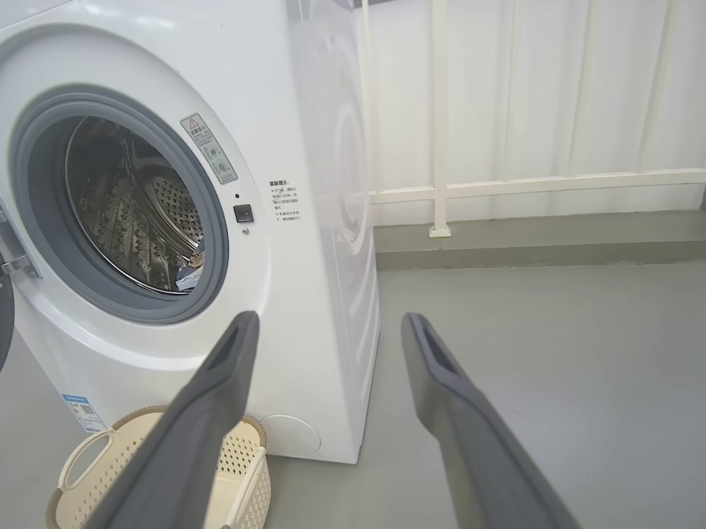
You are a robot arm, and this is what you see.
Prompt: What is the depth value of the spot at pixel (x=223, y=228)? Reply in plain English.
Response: The spot at pixel (x=223, y=228) is at a depth of 45.5 cm.

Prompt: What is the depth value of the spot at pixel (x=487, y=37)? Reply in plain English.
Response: The spot at pixel (x=487, y=37) is at a depth of 114.7 cm.

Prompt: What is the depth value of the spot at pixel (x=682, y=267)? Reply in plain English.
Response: The spot at pixel (x=682, y=267) is at a depth of 112.3 cm.

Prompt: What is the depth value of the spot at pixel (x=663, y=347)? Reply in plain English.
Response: The spot at pixel (x=663, y=347) is at a depth of 82.0 cm.

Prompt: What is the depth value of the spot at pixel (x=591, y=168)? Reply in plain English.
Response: The spot at pixel (x=591, y=168) is at a depth of 124.0 cm.

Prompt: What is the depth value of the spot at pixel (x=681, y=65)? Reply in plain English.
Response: The spot at pixel (x=681, y=65) is at a depth of 110.3 cm.

